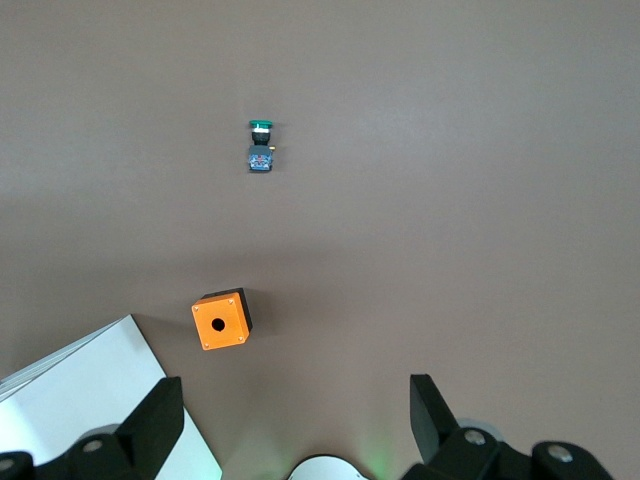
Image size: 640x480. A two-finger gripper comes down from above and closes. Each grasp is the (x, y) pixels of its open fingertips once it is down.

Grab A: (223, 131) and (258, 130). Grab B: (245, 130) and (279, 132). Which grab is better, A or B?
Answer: B

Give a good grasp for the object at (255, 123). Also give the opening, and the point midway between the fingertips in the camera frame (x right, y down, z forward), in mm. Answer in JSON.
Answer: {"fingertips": [[245, 145], [280, 146]], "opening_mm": 56, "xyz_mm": [-96, -154, 626]}

